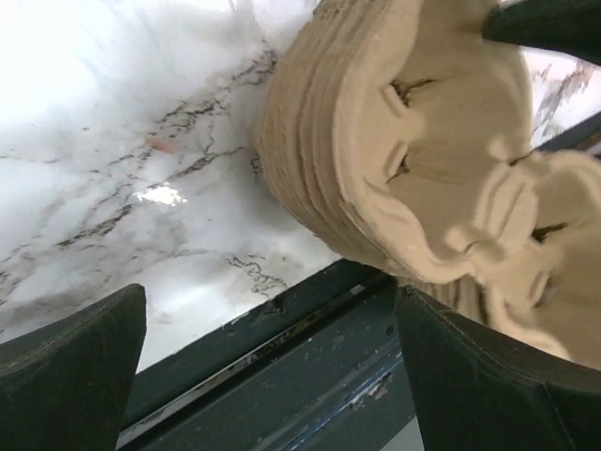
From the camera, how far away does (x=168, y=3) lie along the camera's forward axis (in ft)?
0.56

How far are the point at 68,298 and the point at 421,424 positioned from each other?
134 mm

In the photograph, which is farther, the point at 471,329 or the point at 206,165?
the point at 206,165

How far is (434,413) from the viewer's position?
11.1cm

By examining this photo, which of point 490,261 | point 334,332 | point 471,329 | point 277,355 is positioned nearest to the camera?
point 471,329

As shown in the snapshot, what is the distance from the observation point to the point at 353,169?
0.435 feet

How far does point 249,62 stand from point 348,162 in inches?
3.68

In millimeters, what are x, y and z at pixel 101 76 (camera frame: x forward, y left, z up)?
(160, 73, 55)

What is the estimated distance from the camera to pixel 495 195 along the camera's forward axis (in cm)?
18.7

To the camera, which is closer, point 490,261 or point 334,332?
point 490,261

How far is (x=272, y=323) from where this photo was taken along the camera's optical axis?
0.823 ft

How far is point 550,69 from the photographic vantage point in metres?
0.38

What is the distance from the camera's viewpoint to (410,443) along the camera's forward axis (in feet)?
1.12

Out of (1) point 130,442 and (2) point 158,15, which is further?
(1) point 130,442

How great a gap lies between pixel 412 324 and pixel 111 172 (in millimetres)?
124

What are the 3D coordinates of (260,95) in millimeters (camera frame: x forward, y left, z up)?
(205, 19, 61)

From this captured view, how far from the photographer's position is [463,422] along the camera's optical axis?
9.3 centimetres

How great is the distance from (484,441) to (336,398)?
0.21 m

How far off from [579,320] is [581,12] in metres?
0.17

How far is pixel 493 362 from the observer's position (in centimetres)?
8.3

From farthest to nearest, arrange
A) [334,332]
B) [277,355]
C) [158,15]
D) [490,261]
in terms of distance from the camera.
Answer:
[334,332]
[277,355]
[490,261]
[158,15]

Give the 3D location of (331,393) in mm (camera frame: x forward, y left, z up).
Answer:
(275, -19, -108)

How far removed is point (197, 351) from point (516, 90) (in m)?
0.19
